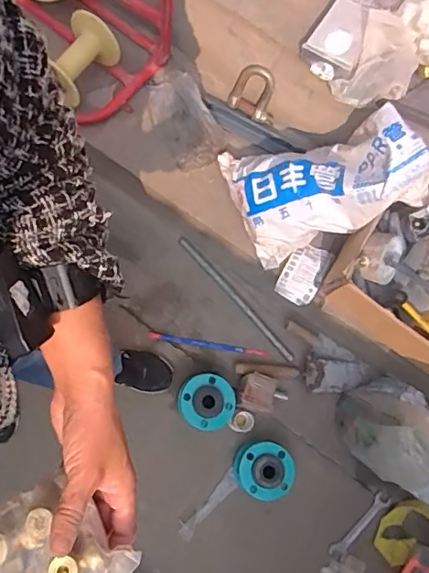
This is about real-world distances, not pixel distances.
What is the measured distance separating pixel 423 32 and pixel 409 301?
528mm

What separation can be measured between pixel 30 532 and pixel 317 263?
981 mm

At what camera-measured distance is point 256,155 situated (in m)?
1.246

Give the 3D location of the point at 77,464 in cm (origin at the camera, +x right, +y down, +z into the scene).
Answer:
(-10.0, 12.8, 36.7)

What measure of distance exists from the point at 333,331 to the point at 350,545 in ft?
1.706

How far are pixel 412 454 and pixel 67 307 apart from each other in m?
0.840

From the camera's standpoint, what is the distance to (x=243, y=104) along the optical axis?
1.303m

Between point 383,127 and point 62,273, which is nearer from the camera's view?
point 62,273

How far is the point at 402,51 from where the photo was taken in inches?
42.85

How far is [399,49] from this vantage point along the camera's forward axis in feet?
3.570

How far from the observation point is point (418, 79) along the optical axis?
3.725 ft

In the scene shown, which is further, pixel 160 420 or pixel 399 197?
pixel 160 420

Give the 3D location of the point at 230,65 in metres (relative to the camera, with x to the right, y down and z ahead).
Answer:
(0.030, -0.523, 1.259)

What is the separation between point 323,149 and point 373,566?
1.009m

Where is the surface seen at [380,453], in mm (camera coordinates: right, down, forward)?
(340, 350, 1132)

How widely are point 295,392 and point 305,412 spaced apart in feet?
0.179

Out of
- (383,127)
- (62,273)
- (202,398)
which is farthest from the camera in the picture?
(202,398)

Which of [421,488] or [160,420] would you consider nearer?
[421,488]

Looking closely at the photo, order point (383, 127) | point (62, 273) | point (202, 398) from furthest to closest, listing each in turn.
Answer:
1. point (202, 398)
2. point (383, 127)
3. point (62, 273)

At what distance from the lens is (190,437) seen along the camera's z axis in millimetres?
1284

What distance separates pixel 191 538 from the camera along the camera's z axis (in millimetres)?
1247

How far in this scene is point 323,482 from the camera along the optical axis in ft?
4.350

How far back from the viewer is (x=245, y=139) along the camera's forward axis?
4.246ft
